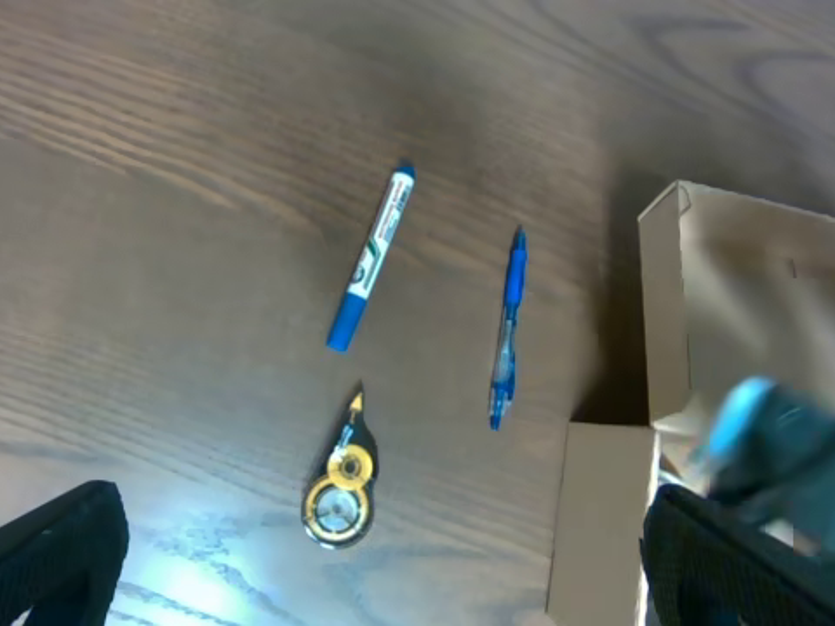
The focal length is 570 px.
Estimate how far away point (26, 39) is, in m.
0.383
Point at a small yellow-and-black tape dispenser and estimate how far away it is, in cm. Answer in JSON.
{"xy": [338, 492], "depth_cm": 36.2}
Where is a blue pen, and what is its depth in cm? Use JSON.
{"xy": [507, 331], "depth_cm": 40.4}
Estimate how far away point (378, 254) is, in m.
0.387
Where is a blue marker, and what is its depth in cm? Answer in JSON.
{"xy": [373, 259], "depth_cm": 38.6}
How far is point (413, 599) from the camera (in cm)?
37.0
